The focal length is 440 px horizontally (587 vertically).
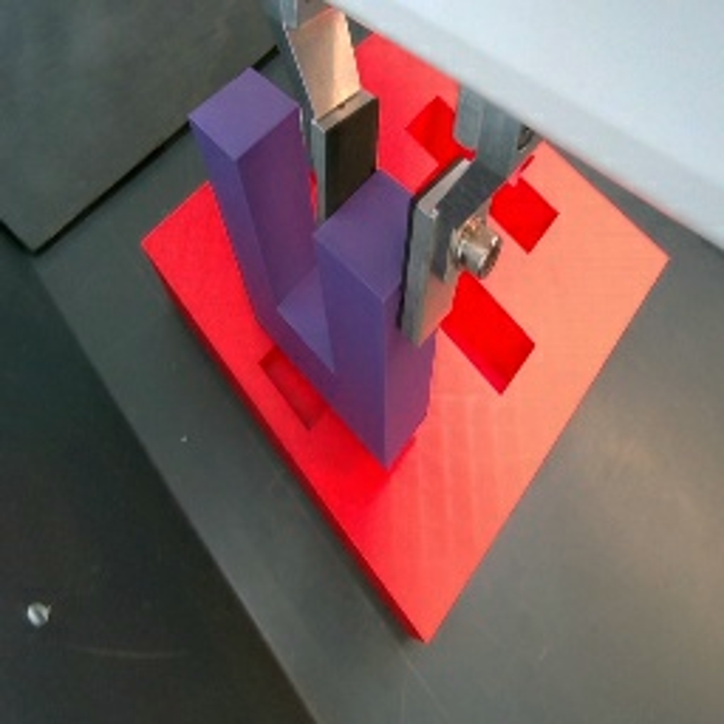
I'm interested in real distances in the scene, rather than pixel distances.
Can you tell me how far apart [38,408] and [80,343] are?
90 millimetres

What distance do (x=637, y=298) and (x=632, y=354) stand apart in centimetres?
6.0

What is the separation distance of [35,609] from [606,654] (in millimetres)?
281

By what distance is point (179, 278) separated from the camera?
0.840 feet

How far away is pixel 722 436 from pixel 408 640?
234 millimetres

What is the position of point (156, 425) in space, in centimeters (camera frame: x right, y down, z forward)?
(-12.7, 2.9, 28.5)

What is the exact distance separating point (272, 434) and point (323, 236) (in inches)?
4.85

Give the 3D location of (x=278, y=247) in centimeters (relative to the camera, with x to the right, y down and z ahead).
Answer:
(-3.3, -3.9, 19.4)

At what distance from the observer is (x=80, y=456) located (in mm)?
223

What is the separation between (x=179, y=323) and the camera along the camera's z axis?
0.307 m

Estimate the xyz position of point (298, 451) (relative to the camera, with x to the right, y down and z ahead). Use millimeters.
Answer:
(-28, 33, 228)

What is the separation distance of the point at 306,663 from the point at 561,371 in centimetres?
18.8

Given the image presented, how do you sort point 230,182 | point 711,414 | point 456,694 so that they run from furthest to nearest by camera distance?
point 711,414, point 456,694, point 230,182

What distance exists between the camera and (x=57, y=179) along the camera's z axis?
0.316 m

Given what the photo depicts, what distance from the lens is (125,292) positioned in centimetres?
31.4

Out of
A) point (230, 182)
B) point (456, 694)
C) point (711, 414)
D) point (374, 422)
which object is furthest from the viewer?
point (711, 414)

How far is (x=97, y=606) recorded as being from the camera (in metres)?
0.172

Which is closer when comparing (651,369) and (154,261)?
(154,261)

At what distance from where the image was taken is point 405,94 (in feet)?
1.002

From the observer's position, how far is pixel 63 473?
20.6cm

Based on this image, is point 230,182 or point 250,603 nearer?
point 230,182

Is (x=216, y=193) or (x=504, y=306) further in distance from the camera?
(x=504, y=306)

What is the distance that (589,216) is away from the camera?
279 mm
